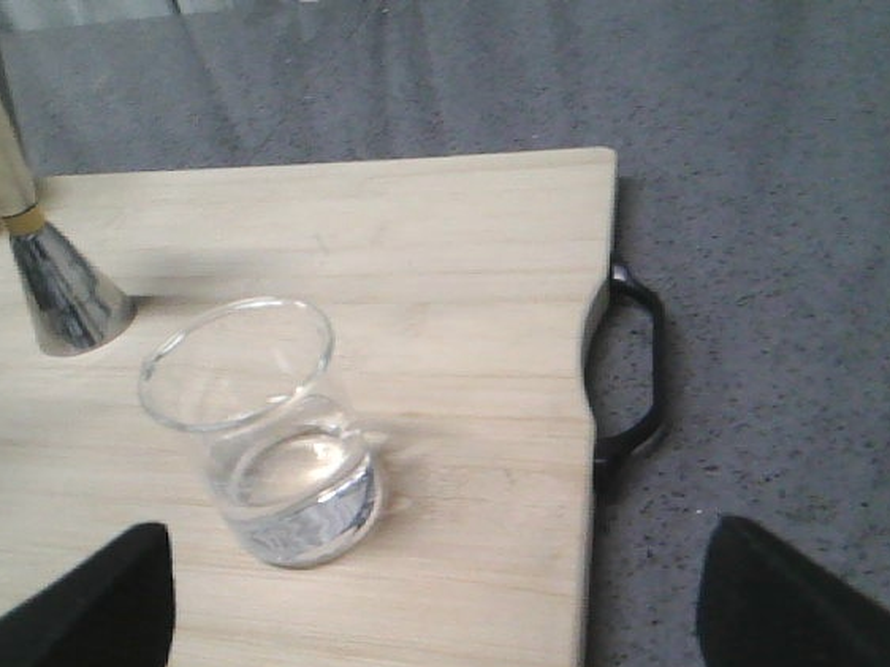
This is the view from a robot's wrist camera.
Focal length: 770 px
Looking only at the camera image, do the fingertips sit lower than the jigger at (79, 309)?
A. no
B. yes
B
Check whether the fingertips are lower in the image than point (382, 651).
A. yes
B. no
B
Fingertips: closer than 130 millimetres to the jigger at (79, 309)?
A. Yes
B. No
B
